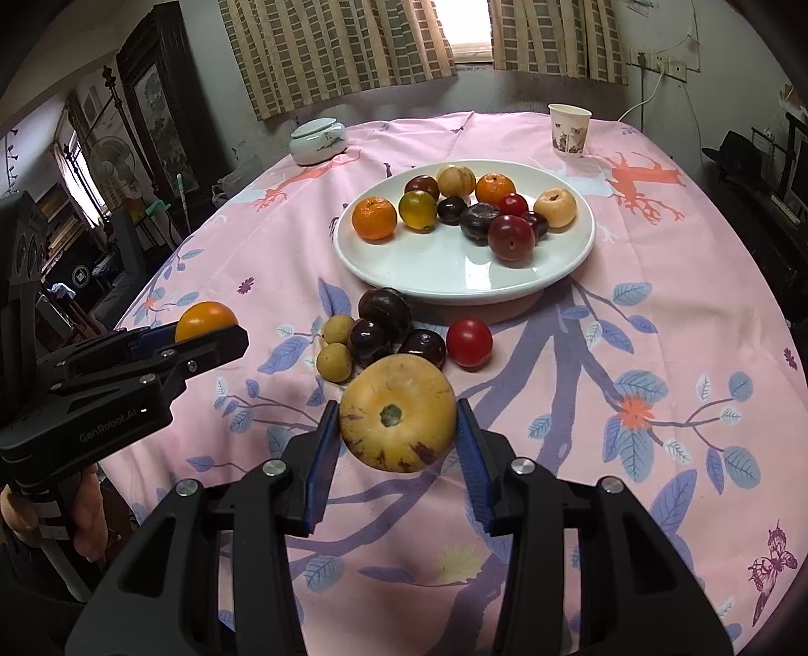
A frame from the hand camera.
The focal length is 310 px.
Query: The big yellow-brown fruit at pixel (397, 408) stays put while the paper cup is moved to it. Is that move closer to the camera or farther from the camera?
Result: closer
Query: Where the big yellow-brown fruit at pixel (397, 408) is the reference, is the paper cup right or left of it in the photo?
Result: right
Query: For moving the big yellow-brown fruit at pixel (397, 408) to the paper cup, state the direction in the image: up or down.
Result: up
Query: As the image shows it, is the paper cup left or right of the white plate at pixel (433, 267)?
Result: right
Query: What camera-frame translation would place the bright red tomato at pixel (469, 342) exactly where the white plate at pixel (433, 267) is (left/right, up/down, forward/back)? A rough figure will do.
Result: left: 1cm, up: 6cm, forward: 8cm
